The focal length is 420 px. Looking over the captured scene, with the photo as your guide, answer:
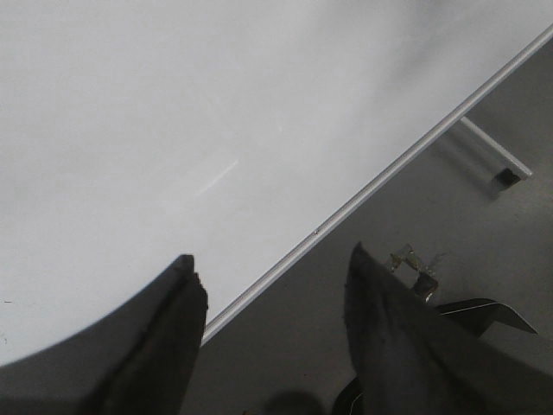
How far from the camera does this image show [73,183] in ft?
0.980

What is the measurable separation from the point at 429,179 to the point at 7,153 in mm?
1152

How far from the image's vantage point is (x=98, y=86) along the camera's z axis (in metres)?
0.282

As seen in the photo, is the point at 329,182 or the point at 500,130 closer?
the point at 329,182

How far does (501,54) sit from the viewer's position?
1.634ft

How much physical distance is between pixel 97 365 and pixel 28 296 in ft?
0.963

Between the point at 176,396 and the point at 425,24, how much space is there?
0.412 meters

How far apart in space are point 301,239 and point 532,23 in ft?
1.227

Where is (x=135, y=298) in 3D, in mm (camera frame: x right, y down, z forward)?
(-31, 24, 94)

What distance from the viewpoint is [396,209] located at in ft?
3.991

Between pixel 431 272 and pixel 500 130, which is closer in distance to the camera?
pixel 431 272

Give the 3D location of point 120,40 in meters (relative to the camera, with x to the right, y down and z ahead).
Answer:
(-0.102, -0.096, 0.278)

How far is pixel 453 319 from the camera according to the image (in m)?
0.979

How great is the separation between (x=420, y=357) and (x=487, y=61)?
1.633 feet

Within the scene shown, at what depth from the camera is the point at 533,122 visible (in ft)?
4.247

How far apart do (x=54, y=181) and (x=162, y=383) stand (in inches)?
9.63

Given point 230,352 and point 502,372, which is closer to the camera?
point 502,372

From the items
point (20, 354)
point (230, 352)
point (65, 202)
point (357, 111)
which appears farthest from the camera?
point (230, 352)

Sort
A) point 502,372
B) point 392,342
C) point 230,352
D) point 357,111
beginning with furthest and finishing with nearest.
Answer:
point 230,352 → point 357,111 → point 392,342 → point 502,372

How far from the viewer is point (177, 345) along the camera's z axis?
97mm

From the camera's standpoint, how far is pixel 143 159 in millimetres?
319

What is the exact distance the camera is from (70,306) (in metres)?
0.335

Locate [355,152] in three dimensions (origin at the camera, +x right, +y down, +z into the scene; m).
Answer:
(0.081, -0.037, 0.440)
